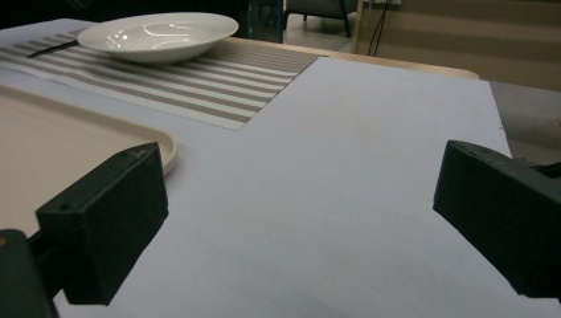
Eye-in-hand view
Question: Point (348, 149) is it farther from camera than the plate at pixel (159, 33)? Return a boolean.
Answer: False

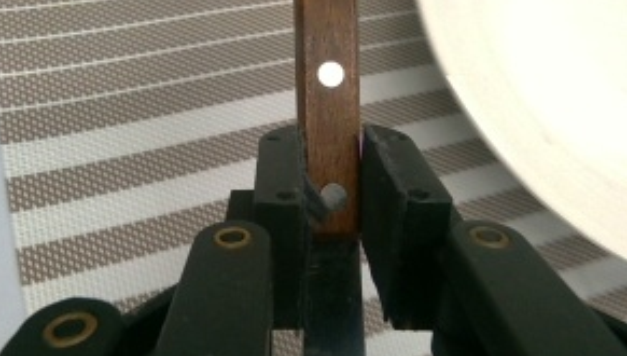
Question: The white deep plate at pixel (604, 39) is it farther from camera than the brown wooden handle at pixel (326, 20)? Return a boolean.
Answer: True

